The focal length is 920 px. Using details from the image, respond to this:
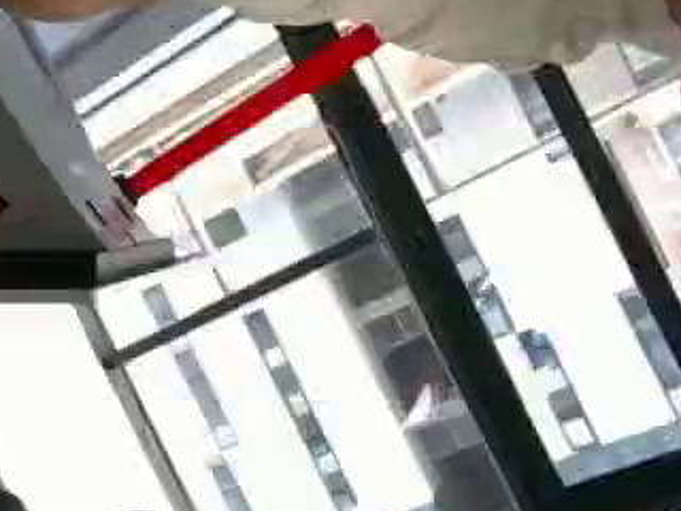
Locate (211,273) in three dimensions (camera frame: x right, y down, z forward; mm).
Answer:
(-591, 81, 4208)

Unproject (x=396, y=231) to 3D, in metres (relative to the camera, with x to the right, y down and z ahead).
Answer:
(0.197, -0.090, 3.749)

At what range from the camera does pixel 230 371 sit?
4229mm

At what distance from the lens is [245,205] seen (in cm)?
415.5

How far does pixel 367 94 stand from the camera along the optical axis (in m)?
3.782

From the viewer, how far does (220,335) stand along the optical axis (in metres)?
4.220

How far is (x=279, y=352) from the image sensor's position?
4180 millimetres

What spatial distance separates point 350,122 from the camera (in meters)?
3.773

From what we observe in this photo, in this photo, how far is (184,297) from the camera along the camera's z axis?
13.930ft

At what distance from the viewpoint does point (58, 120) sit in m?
1.380

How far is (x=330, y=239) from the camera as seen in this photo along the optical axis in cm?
408.0

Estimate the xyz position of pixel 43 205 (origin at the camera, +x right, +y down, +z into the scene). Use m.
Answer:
(-0.404, -0.072, 1.223)
